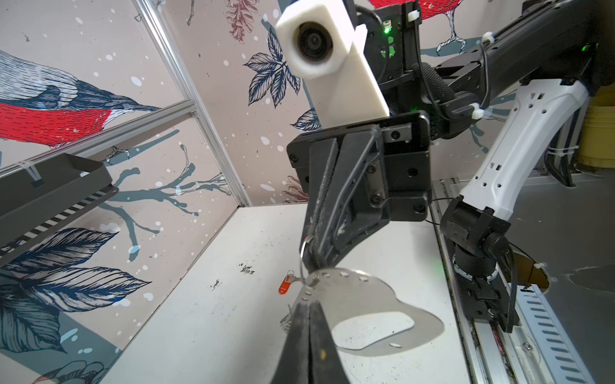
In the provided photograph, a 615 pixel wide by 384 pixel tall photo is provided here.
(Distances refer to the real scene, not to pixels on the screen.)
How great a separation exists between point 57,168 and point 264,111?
50.3 centimetres

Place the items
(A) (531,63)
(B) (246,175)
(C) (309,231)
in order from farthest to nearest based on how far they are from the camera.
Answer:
(B) (246,175) → (A) (531,63) → (C) (309,231)

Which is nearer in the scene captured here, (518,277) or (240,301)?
(518,277)

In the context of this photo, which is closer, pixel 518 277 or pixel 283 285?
pixel 518 277

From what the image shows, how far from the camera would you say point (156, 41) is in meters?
0.677

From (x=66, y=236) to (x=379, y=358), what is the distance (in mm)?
692

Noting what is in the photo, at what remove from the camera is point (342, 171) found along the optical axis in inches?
4.96

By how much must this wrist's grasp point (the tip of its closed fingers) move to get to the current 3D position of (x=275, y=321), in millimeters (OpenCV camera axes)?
(-65, 222, 374)

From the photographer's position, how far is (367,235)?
13.8 cm

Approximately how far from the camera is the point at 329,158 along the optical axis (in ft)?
0.455

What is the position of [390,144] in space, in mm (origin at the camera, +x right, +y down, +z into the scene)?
(59, -28, 153)

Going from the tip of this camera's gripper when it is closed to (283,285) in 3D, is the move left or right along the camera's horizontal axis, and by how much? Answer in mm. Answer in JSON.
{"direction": "left", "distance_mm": 54}

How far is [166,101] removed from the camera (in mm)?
706

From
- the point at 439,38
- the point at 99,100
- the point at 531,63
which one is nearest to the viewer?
the point at 531,63

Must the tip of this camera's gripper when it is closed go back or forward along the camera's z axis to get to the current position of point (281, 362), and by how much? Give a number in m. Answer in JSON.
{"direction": "back", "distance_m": 0.031}

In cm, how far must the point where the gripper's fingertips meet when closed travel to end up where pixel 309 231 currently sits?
3.4

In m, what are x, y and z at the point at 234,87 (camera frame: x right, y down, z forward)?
(-0.234, -0.303, 0.704)

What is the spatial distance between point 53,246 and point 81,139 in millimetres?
226

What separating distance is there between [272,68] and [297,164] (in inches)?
22.05

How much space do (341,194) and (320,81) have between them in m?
0.075

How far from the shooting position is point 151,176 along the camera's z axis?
25.88 inches

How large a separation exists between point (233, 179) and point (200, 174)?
144mm

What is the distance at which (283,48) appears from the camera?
0.117m

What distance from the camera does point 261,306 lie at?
19.97 inches

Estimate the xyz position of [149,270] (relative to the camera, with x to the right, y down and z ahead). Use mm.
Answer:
(-454, 228, 628)

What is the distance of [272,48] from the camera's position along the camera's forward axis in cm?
60.2

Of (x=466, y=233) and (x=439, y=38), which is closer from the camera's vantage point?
(x=466, y=233)
